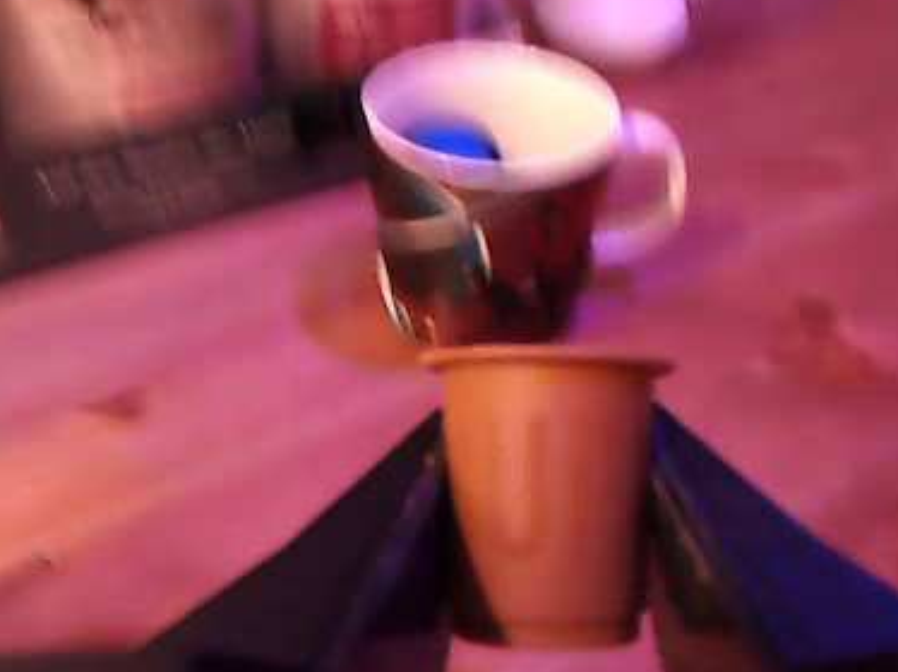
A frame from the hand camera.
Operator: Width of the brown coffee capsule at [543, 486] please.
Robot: 2cm
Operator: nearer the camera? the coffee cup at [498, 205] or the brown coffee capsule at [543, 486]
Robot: The brown coffee capsule
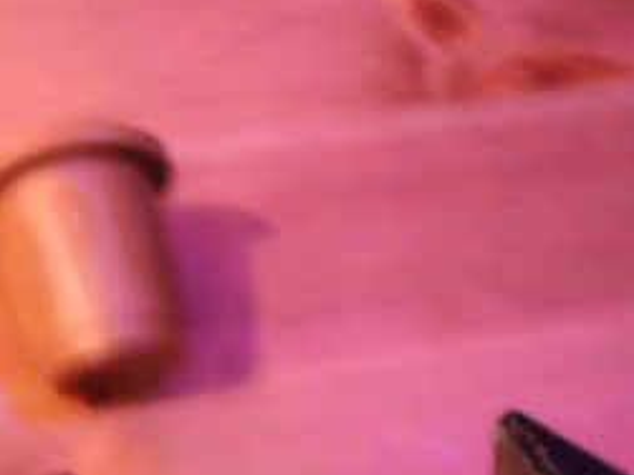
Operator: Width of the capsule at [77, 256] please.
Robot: 2cm
